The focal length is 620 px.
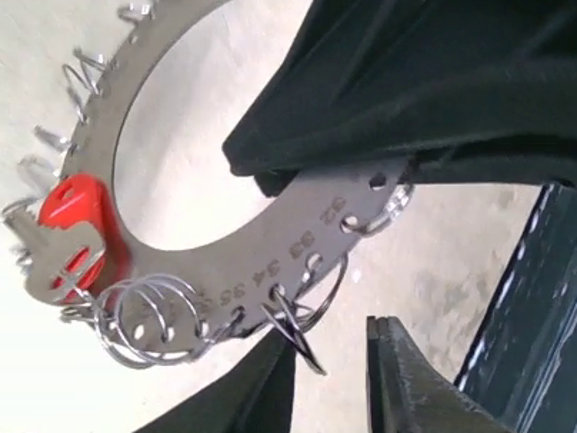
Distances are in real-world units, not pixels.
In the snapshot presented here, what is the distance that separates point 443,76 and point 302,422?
0.26 meters

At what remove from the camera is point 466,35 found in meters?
0.12

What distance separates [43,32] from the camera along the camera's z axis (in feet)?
0.88

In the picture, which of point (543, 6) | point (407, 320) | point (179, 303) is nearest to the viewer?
point (543, 6)

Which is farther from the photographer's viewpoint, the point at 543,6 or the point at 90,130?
the point at 90,130

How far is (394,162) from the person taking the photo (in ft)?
0.45

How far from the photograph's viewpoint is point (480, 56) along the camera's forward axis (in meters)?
0.12

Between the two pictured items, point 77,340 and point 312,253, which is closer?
point 312,253

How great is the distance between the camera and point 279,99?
0.16 meters

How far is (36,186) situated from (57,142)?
21 mm

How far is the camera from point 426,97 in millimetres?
117

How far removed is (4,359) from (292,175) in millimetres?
190

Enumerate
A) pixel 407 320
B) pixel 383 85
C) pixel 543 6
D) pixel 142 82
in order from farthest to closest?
pixel 407 320, pixel 142 82, pixel 383 85, pixel 543 6

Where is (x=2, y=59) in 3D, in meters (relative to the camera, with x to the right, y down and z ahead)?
(-0.113, -0.063, 0.264)

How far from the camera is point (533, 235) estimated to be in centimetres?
37.2

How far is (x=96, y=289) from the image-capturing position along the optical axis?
179mm

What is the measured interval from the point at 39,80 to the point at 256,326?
0.18 m

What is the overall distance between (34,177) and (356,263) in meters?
0.16

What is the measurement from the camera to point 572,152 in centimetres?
11.4

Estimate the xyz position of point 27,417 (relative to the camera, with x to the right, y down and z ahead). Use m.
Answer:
(-0.115, 0.090, 0.290)

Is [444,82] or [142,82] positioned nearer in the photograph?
[444,82]

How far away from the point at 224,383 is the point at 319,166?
0.06m

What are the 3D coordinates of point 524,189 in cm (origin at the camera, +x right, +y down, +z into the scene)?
(14.7, -1.7, 36.5)
